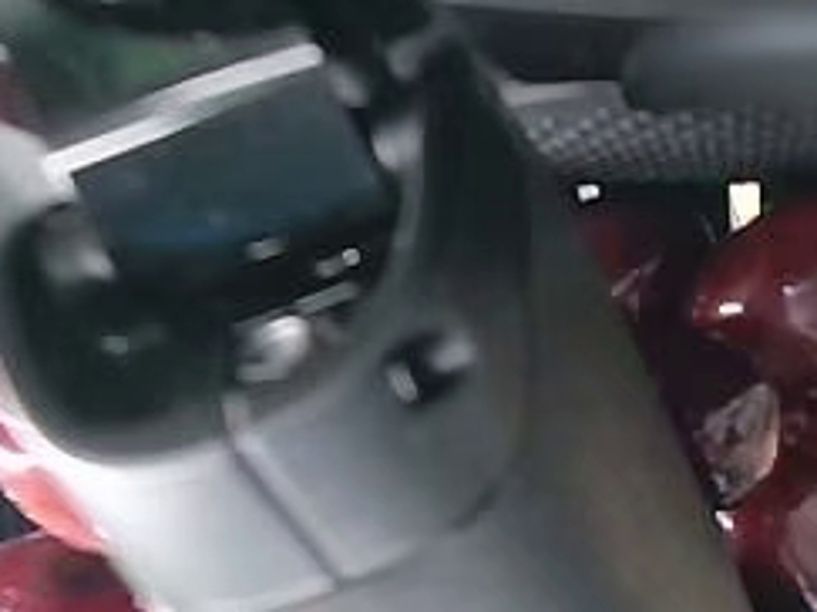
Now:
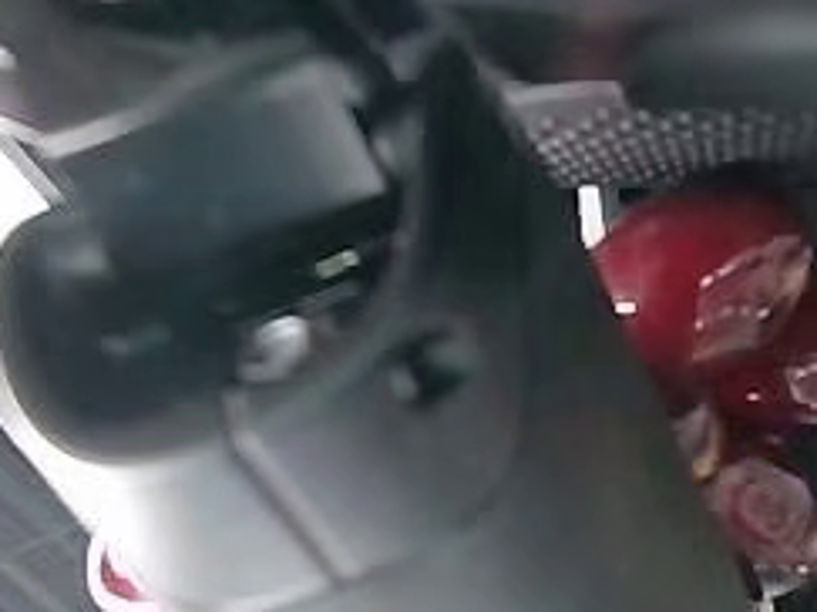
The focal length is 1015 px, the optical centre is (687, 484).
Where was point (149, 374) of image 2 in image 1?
on the gripper
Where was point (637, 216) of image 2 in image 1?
moved
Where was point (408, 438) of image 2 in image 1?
on the gripper
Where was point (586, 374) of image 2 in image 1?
on the gripper
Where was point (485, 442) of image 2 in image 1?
on the gripper
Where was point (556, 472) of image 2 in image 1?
on the gripper
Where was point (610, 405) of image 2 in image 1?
on the gripper
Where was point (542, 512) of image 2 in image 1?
on the gripper
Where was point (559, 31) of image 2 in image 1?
on the gripper
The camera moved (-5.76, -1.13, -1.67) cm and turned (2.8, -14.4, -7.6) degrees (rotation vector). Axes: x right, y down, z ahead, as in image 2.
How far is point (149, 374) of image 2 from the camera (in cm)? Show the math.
Same point in image 1: it moves with the camera, so can't triangulate
Depth by eye ≈ 5.4 cm
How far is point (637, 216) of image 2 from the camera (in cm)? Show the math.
Same point in image 1: it moved, so can't triangulate
Depth by eye ≈ 9.7 cm
